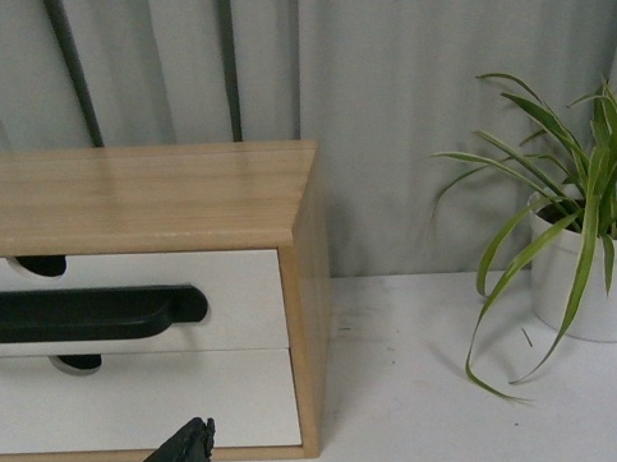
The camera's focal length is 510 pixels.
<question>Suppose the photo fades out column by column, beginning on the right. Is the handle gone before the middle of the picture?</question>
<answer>no</answer>
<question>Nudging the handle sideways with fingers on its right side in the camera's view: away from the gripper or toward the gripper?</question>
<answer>away from the gripper</answer>
